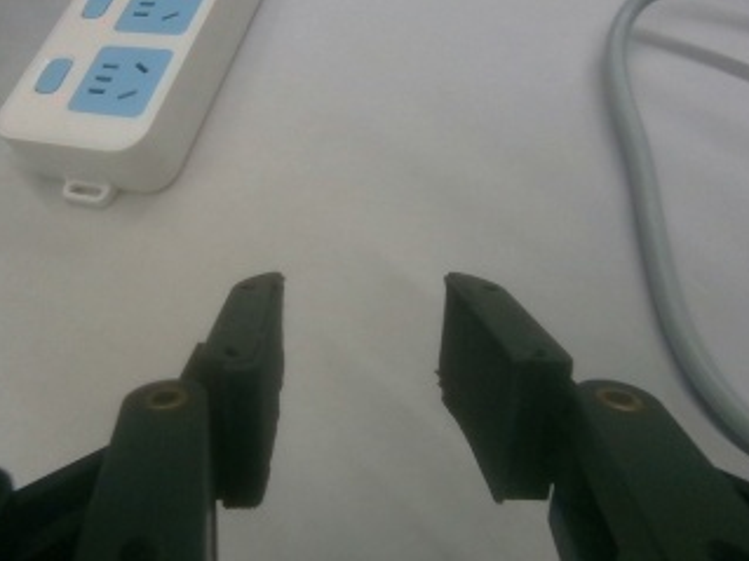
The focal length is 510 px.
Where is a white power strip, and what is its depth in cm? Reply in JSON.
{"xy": [109, 99], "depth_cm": 19.2}
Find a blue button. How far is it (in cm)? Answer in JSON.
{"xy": [55, 73], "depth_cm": 20.3}
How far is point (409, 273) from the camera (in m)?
0.174
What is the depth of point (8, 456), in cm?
17.0
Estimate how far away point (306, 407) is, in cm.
16.1
